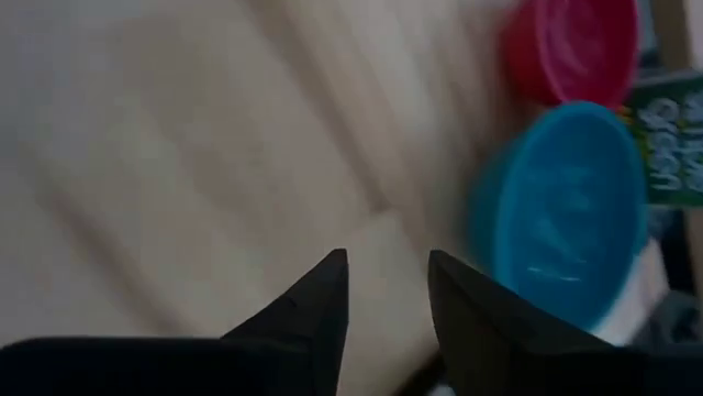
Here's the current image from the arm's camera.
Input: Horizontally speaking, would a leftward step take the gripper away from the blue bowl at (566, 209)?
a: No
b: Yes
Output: b
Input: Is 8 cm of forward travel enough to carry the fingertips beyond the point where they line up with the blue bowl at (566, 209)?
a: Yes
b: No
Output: b
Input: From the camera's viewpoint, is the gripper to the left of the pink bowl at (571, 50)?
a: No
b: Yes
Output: b
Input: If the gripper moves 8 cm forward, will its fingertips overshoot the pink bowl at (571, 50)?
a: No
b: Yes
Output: a
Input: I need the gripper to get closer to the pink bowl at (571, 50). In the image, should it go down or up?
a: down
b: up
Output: b
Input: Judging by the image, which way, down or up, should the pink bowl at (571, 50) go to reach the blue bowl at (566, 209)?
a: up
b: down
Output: b
